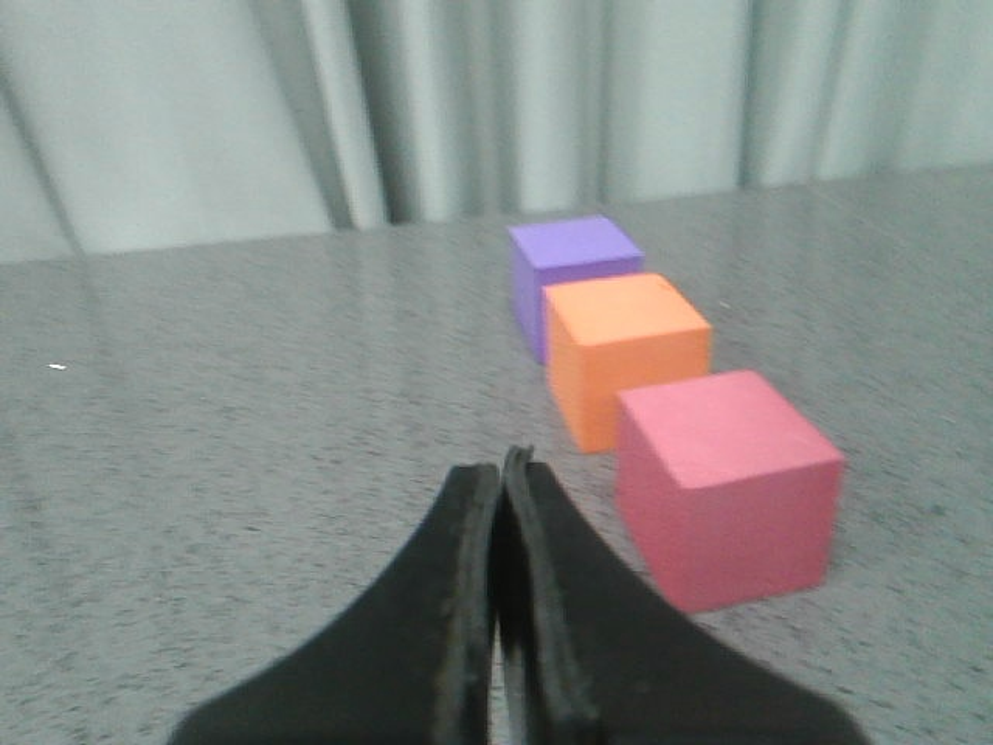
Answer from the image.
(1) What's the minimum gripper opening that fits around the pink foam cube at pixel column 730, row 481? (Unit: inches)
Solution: 3.5 inches.
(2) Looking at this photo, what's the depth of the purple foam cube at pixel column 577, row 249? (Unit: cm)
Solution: 42.0 centimeters.
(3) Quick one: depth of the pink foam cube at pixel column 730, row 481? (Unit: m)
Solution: 0.248 meters.
